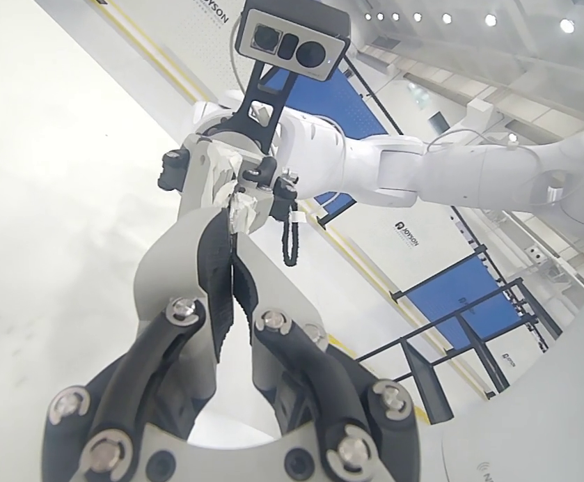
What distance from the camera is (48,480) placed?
0.187ft

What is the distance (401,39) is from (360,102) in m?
4.95

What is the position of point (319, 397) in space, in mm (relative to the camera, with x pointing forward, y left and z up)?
(72, -6, -33)

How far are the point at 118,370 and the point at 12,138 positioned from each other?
0.39 meters

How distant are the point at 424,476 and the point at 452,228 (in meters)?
3.48

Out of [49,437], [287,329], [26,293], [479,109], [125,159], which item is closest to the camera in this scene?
[49,437]

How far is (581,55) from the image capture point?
4.36 metres

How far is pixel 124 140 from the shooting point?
502mm

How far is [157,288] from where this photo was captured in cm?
9.4

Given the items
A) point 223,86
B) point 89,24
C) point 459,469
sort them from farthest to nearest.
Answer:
point 223,86
point 89,24
point 459,469

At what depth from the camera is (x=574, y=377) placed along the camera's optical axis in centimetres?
32.3

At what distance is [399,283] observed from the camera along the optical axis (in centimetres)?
397.8

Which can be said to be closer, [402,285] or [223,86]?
[223,86]

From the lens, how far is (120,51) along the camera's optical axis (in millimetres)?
2320

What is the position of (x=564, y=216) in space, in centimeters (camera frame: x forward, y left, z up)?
(45.7, -34.6, 3.0)

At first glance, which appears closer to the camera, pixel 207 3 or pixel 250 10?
pixel 250 10

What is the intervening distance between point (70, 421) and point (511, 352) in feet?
16.87

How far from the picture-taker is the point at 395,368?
9.154 ft

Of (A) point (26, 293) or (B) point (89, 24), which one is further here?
(B) point (89, 24)

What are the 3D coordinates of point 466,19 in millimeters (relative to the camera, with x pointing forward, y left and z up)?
(5442, -2759, 3495)

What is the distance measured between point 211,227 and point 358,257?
12.375 feet

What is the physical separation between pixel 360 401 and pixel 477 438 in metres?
0.38

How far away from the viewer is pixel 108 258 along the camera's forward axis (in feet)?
1.14
